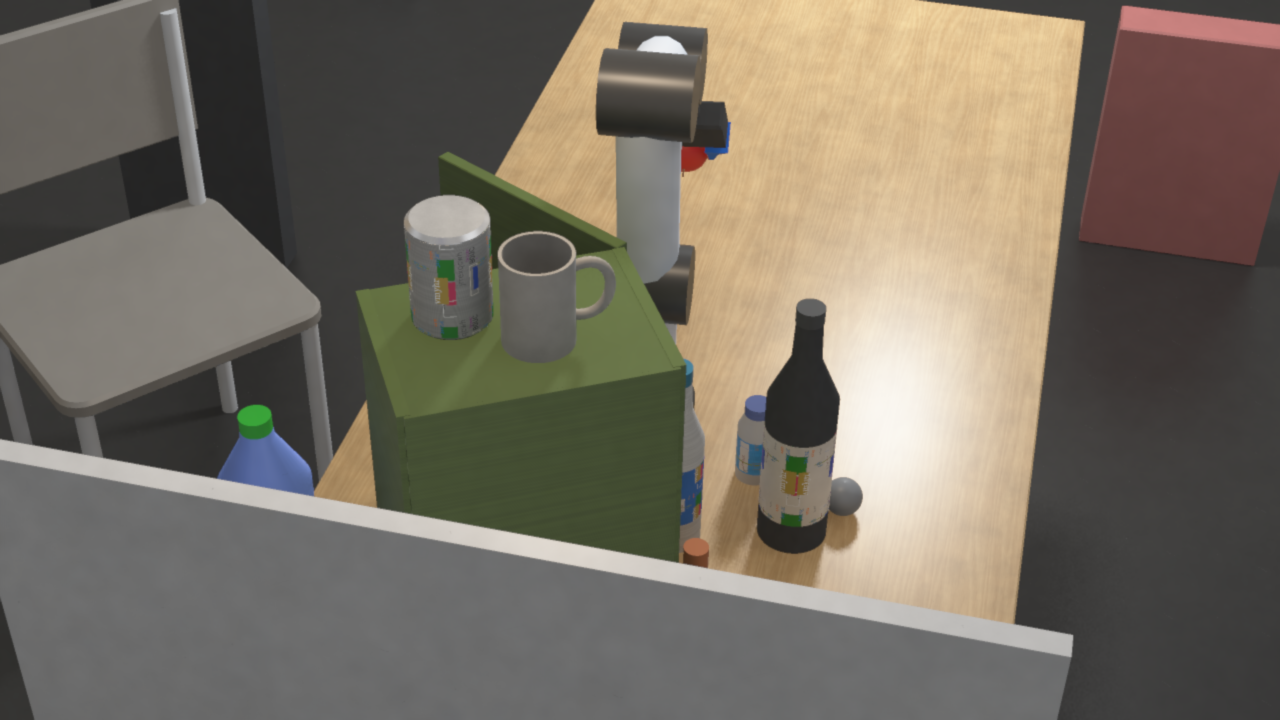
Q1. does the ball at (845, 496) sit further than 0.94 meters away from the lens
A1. Yes

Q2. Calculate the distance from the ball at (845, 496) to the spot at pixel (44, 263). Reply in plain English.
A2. Straight line: 1.59 meters.

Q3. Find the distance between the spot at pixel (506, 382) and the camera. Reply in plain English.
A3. 1.60 meters, roughly.

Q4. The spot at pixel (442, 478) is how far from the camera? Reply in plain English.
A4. Approximately 1.61 meters.

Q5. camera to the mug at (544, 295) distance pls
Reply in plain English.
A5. Depth: 1.58 meters.

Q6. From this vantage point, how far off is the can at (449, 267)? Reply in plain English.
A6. Approximately 1.59 meters.

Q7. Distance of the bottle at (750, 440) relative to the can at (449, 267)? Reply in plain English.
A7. Close to 0.55 meters.

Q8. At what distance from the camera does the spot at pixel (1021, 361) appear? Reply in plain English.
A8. Somewhere near 2.26 meters.

